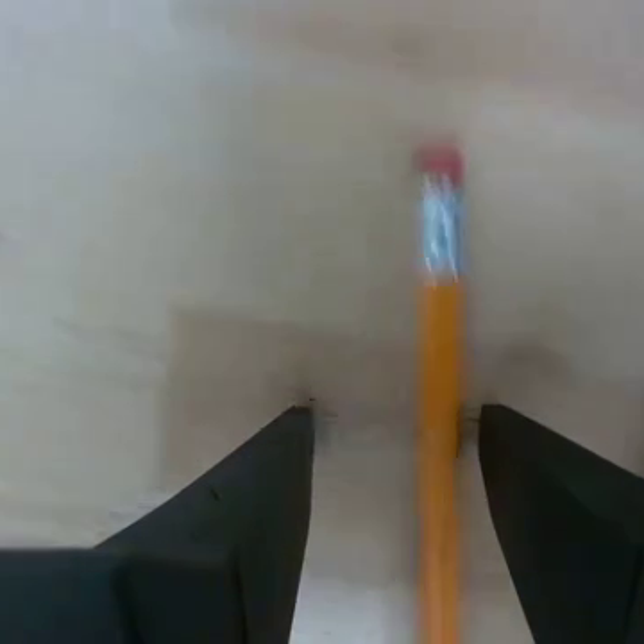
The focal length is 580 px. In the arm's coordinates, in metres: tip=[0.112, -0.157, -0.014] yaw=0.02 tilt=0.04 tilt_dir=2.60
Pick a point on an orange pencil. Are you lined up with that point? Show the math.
Orange pencil: at (439, 160)
Going straight down, the gripper lands at: (396, 423)
Error right in the image ≈ 0.005 m
Error up in the image ≈ 0.048 m
Image right, in the arm's axes = (cos(yaw), sin(yaw)) = (cos(0.02), sin(0.02)) = (1.000, 0.020)
Image up, in the arm's axes = (-sin(yaw), cos(yaw)) = (-0.020, 1.000)
Move = error right · image right + error up · image up = 0.005 · (1.000, 0.020) + 0.048 · (-0.020, 1.000) = (0.004, 0.048) m
Goal = tip + move = (0.112, -0.157) + (0.004, 0.048) = (0.116, -0.109) m
Distance to move = √(0.004² + 0.048²) = 0.048 m
Lined up (within 0.02 m)? 0.048 ≥ 0.02, so no
